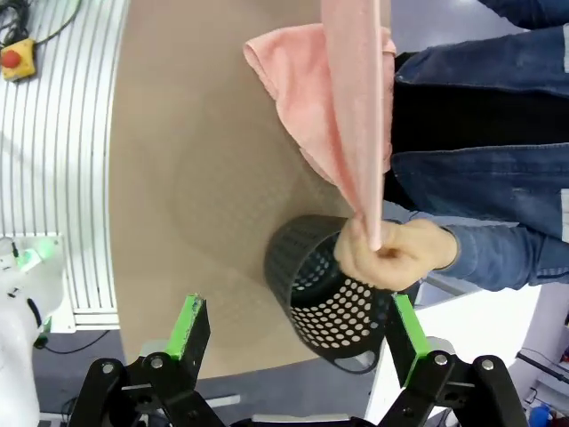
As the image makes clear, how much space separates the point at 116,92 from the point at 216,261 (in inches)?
14.61

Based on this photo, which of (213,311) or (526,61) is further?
(213,311)

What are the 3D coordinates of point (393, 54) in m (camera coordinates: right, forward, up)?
(0.263, 0.683, 0.401)

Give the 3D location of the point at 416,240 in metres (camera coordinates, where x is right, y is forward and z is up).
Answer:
(0.146, 0.338, -0.024)

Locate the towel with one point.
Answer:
[351, 107]

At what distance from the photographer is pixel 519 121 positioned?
424 millimetres

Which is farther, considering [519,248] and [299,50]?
[299,50]

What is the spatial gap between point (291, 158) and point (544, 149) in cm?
47.7

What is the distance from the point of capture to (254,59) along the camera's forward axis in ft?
1.873

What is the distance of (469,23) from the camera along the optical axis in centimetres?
198.7

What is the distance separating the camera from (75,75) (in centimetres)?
55.4

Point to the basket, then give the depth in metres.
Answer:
[324,298], 0.695 metres

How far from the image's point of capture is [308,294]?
712 mm

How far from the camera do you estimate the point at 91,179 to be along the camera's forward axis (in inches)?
24.21

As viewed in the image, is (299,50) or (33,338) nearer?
(33,338)

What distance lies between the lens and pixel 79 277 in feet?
2.080

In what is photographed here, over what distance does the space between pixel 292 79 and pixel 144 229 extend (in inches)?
16.07

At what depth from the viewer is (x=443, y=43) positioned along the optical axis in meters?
1.890

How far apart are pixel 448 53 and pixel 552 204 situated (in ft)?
1.190
